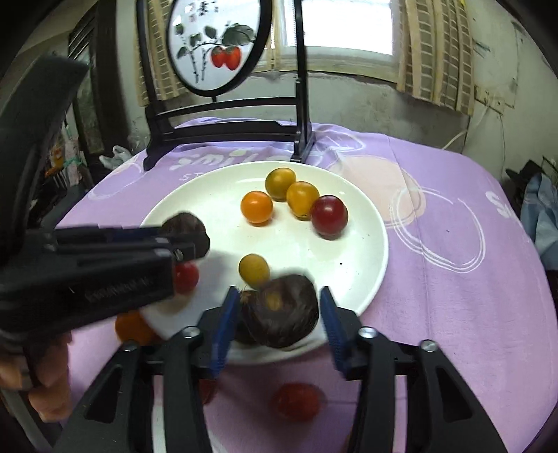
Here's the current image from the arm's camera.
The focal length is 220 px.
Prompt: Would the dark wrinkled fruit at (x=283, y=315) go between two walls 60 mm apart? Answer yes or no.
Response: Yes.

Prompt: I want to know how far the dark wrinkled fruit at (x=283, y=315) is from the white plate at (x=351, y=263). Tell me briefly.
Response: Somewhere around 111 mm.

